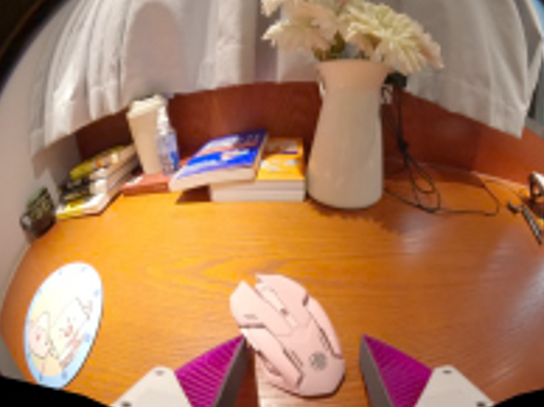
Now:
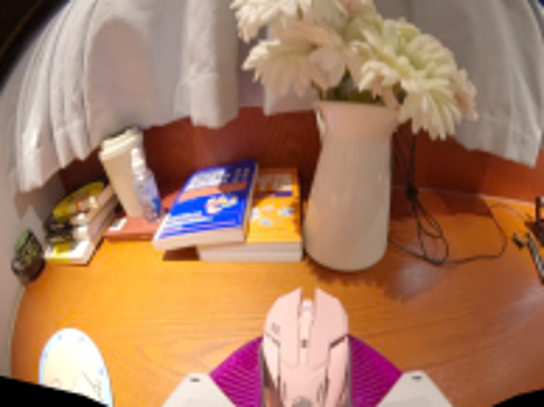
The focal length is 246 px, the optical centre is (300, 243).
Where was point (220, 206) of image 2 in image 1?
[233, 155]
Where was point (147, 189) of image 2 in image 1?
[168, 143]
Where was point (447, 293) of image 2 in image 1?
[442, 233]
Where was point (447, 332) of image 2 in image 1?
[444, 262]
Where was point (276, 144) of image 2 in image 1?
[284, 116]
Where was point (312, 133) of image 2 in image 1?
[315, 104]
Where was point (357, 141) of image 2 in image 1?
[350, 89]
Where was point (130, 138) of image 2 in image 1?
[157, 101]
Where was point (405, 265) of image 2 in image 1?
[400, 210]
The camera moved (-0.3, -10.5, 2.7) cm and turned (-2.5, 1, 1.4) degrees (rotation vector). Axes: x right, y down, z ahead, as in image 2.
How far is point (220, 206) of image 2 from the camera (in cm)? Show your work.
In image 1: (233, 155)
Lens distortion: too large to triangulate
Depth ≈ 34.8 cm
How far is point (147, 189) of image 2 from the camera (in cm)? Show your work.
In image 1: (168, 143)
Lens distortion: too large to triangulate
Depth ≈ 33.1 cm
